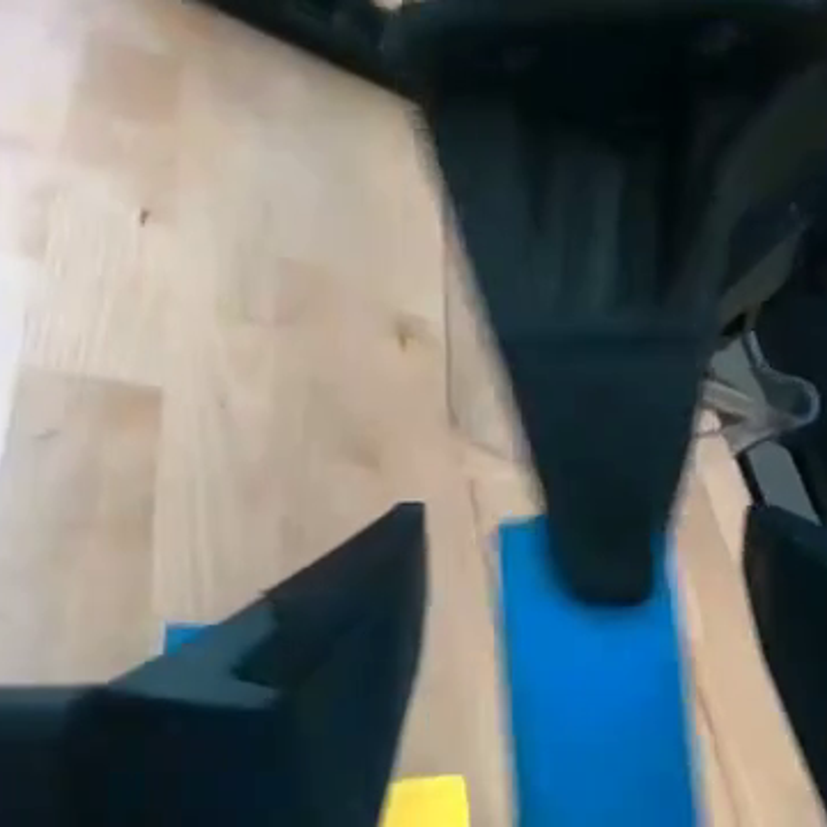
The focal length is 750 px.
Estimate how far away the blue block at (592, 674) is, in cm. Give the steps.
Actual size ~ 2.3 cm
Opposite edges: (509, 682), (680, 666)
Apparent size = sqrt((680 - 509)**2 + (682 - 666)**2) = 172 px
Depth = focal length * actual size / apparent size = 750 * 2.3 / 172 = 10.0 cm
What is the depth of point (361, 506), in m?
0.317
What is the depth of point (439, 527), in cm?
33.7
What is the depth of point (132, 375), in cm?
28.6
